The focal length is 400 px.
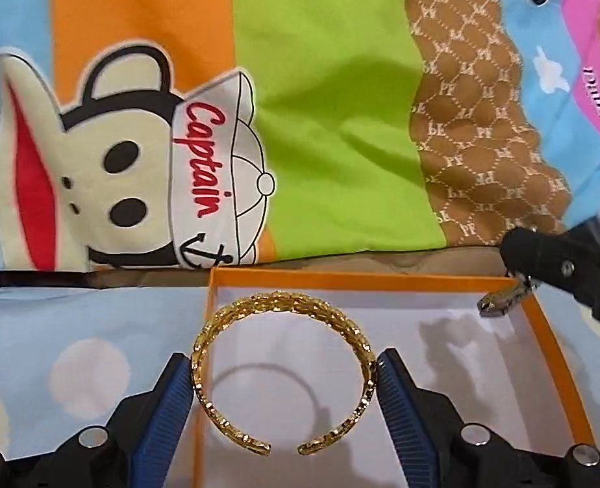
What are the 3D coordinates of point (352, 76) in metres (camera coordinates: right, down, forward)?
(0.041, -0.127, 0.283)

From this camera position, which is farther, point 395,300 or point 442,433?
point 395,300

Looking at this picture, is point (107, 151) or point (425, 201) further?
point (425, 201)

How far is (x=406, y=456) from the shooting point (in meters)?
0.085

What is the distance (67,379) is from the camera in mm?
179

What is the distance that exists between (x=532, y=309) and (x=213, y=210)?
0.231 meters

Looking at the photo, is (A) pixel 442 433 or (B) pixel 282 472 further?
(B) pixel 282 472

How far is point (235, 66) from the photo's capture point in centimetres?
25.9

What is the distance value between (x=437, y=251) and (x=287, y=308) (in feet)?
0.777

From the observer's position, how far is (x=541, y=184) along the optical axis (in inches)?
12.10

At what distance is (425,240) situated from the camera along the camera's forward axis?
32.8cm

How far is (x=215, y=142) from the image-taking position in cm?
28.2

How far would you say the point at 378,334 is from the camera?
0.228m

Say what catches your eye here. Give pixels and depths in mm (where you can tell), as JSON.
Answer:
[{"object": "watch", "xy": [498, 301]}, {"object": "bright striped monkey-print blanket", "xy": [314, 60], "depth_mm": 270}, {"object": "gold open bangle", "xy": [282, 316]}]

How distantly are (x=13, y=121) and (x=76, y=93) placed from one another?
0.178 feet

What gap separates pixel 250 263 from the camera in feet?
0.919

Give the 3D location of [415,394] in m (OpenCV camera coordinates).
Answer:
(0.030, 0.038, 0.093)

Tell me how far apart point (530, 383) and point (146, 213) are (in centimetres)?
27.2
